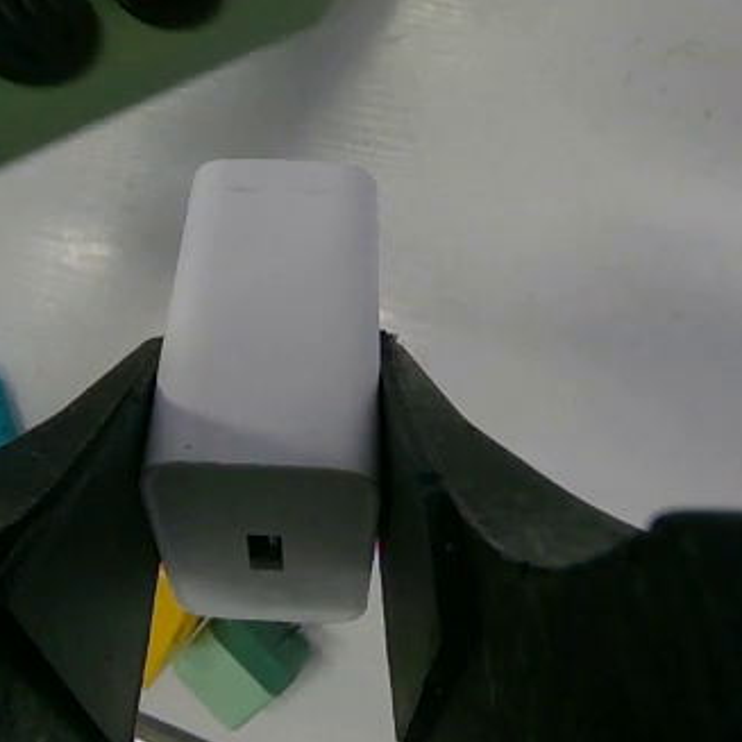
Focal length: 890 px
Length of the white plug at (264, 423) (longest side)?
Answer:
72 millimeters
How wide is the white plug at (264, 423) from the gripper's point of view?
Answer:
29 millimeters
